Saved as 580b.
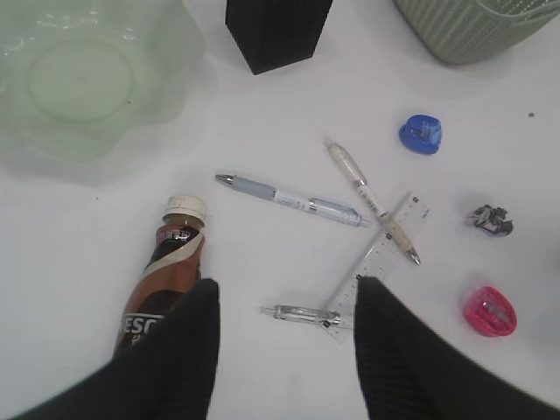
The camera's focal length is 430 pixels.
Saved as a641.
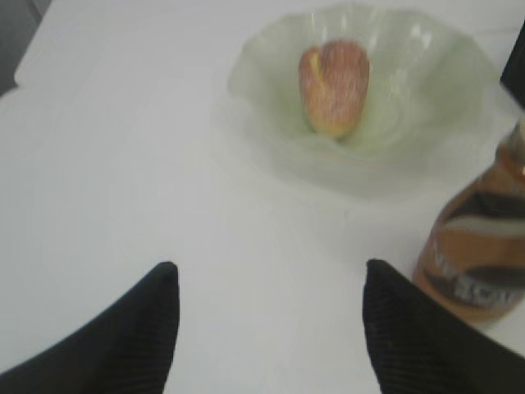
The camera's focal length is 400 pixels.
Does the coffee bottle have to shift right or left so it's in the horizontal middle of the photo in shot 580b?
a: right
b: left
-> a
